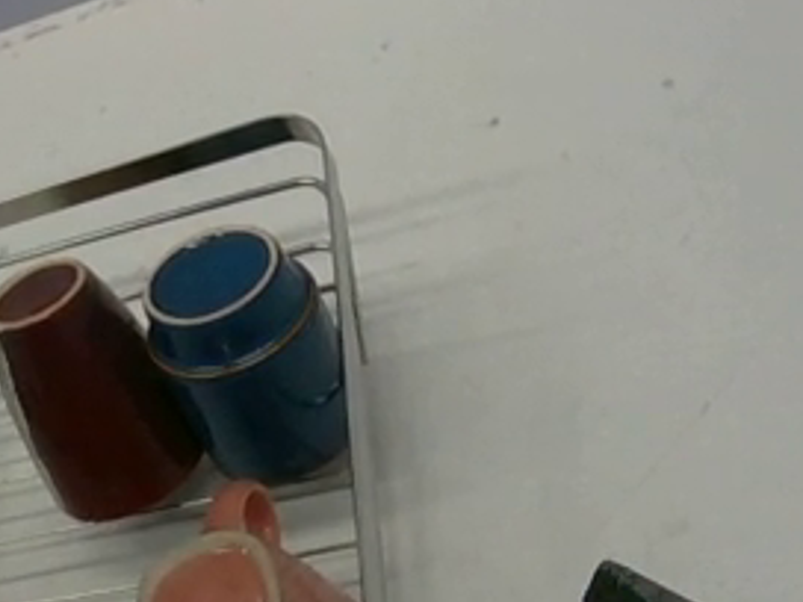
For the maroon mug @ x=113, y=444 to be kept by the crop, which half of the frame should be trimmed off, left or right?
Right.
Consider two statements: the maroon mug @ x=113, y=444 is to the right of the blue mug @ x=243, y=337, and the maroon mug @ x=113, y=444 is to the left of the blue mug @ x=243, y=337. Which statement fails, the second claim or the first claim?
The first claim.
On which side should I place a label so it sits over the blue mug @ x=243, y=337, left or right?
Left.
